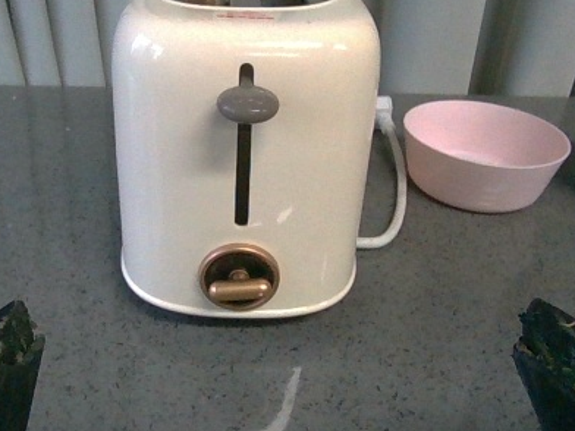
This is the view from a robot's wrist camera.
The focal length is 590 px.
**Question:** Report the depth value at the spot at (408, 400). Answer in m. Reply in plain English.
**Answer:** Depth: 0.288m.

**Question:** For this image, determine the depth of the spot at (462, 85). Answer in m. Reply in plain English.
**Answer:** Its depth is about 0.656m.

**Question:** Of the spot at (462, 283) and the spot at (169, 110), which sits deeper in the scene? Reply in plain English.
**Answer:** The spot at (462, 283).

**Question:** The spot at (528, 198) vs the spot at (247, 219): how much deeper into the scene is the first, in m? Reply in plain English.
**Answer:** By about 0.167m.

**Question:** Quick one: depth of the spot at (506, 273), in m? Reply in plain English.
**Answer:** Maybe 0.384m.

